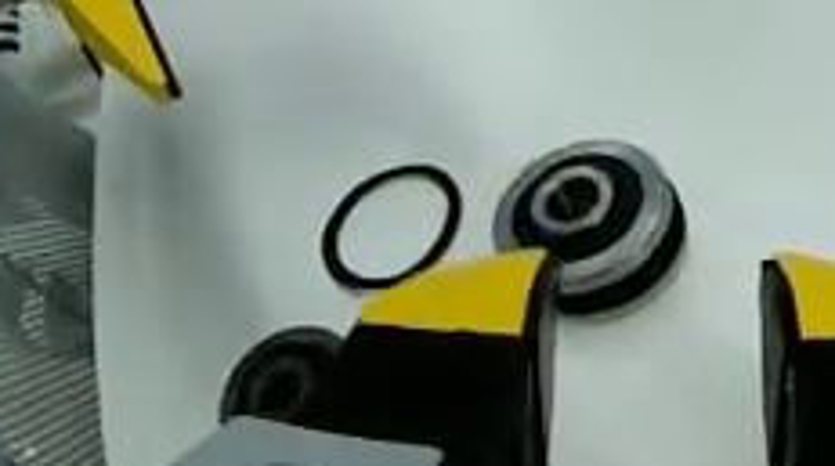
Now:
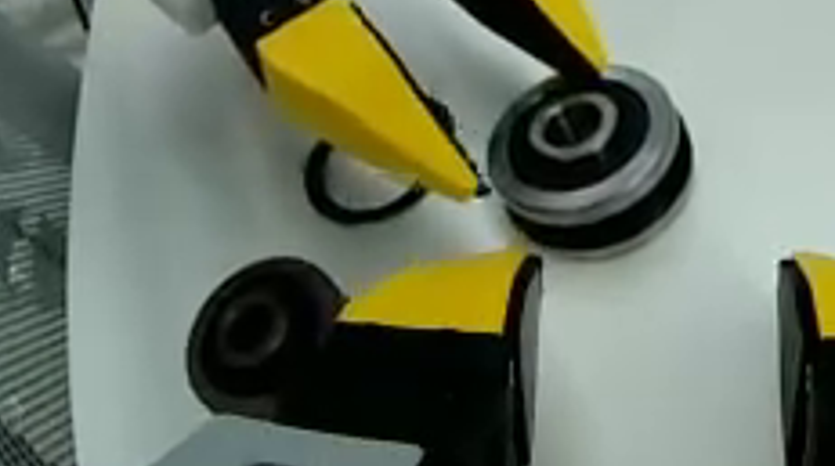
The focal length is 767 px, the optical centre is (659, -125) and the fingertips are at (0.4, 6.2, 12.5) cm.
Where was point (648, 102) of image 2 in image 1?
[642, 175]
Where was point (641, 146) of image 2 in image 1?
[637, 216]
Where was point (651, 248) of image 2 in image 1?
[650, 308]
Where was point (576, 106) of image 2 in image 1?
[574, 180]
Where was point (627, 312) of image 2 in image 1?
[630, 366]
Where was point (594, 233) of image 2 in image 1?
[596, 299]
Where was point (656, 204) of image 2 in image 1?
[652, 269]
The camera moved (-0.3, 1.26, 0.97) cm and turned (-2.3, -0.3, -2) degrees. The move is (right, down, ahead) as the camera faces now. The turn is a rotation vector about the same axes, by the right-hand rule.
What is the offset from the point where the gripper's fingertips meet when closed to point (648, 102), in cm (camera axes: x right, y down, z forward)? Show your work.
In image 1: (642, 175)
Lens distortion: too large to triangulate
Depth ≈ 15.6 cm
Right of the camera ≈ -0.2 cm
Down from the camera ≈ 4.8 cm
From the fingertips = (right, down, depth) − fingertips = (-0.2, 4.8, 15.6) − (0.4, 6.2, 12.5) = (-0.6, -1.4, 3.1) cm
Would closing now pinch that exact spot? no
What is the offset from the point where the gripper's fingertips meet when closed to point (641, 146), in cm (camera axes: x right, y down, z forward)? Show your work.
In image 1: (637, 216)
Lens distortion: too large to triangulate
Depth ≈ 14.8 cm
Right of the camera ≈ -0.4 cm
Down from the camera ≈ 5.5 cm
From the fingertips = (right, down, depth) − fingertips = (-0.4, 5.5, 14.8) − (0.4, 6.2, 12.5) = (-0.8, -0.7, 2.3) cm
Would closing now pinch that exact spot? no
